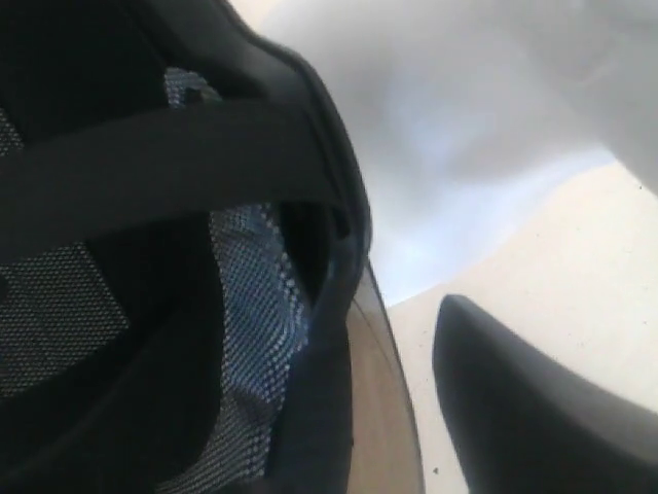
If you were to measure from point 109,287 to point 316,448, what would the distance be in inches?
4.44

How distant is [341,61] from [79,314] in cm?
15.8

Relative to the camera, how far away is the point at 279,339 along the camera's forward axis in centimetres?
11.7

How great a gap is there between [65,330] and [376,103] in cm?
16.5

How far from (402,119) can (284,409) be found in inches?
6.41

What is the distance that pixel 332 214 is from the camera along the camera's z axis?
10.3 cm

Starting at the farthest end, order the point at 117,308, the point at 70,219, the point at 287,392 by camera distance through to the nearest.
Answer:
the point at 117,308 → the point at 287,392 → the point at 70,219

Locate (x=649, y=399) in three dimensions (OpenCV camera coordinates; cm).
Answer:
(17.9, 9.8, 28.4)

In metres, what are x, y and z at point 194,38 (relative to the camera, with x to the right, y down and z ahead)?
(-0.030, -0.042, 0.117)

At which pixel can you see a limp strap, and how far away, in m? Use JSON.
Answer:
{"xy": [153, 165], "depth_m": 0.085}

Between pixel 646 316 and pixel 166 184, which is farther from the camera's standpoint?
pixel 646 316

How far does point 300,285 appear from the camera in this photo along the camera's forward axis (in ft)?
0.364

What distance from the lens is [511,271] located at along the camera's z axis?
0.277m

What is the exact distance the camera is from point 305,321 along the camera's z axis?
112mm

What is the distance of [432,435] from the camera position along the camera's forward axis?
0.826ft

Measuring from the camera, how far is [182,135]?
0.087 m

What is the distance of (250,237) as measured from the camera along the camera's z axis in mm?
118

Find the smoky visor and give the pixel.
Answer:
(374, 431)

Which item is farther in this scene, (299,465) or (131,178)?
(299,465)
